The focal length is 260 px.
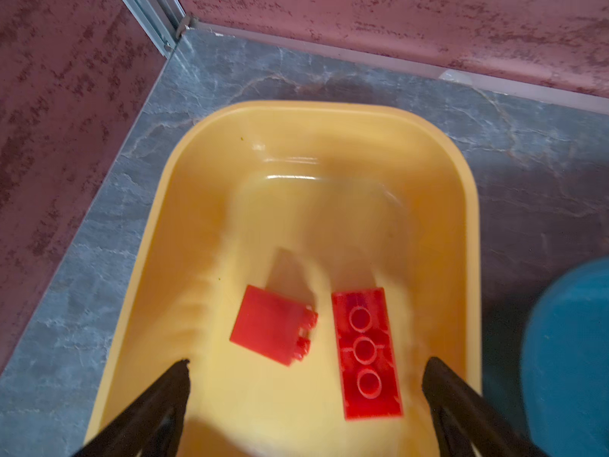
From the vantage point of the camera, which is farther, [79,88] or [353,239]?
[79,88]

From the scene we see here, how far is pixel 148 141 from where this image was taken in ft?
0.776

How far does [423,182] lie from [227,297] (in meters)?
0.150

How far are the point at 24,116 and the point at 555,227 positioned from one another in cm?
41.3

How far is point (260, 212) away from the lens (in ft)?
0.651

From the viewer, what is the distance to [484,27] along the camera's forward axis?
19.3 cm

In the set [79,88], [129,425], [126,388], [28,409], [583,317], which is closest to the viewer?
[129,425]

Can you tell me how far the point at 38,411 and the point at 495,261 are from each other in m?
0.340

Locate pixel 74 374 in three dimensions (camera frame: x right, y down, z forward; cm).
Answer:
(-17.2, 10.2, 19.5)

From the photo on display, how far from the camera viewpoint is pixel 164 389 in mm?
79

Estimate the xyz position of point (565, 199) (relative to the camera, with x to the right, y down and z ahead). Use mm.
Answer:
(178, -19, 173)

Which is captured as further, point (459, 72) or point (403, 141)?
point (459, 72)

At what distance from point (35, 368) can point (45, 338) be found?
0.020 m

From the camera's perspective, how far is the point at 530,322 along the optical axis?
0.103 m

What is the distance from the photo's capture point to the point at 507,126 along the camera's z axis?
0.629 feet

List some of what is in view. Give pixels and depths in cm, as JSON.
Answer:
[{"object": "mustard tub", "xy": [324, 107], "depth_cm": 14.2}]

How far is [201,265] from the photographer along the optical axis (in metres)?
0.178

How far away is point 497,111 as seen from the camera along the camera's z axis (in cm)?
19.6
